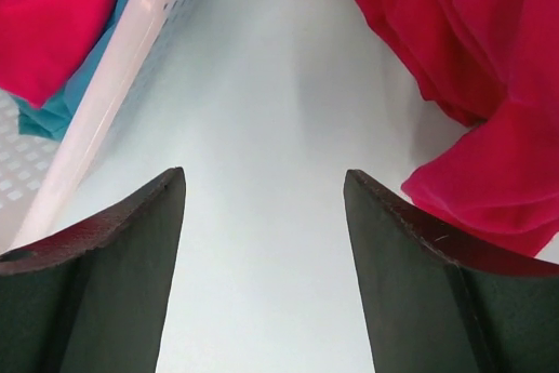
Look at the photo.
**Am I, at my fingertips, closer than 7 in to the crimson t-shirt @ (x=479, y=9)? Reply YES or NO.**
YES

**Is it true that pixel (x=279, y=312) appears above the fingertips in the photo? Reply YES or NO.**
NO

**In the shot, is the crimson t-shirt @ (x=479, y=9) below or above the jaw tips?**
above

